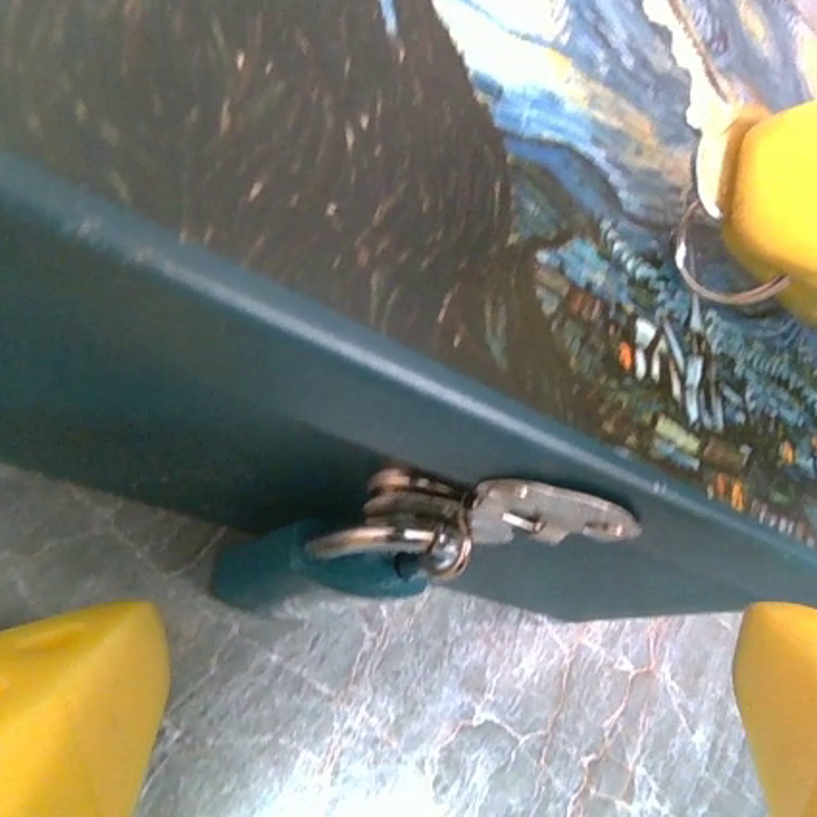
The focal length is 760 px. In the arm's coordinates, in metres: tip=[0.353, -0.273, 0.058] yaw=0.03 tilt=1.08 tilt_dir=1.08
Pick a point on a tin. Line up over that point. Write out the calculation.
Tin: at (66, 375)
Going straight down, the gripper lands at: (269, 652)
Error right in the image ≈ -0.049 m
Error up in the image ≈ 0.022 m
Image right, in the arm's axes = (cos(yaw), sin(yaw)) = (cos(0.03), sin(0.03)) = (1.000, 0.030)
Image up, in the arm's axes = (-sin(yaw), cos(yaw)) = (-0.030, 1.000)
Move = error right × image right + error up × image up = -0.049 × (1.000, 0.030) + 0.022 × (-0.030, 1.000) = (-0.050, 0.021) m
Target = tip + move = (0.353, -0.273) + (-0.050, 0.021) = (0.303, -0.252) m
Distance to move = √((-0.050)² + 0.021²) = 0.054 m
Lined up already (within 0.02 m)? 0.054 ≥ 0.02, so no
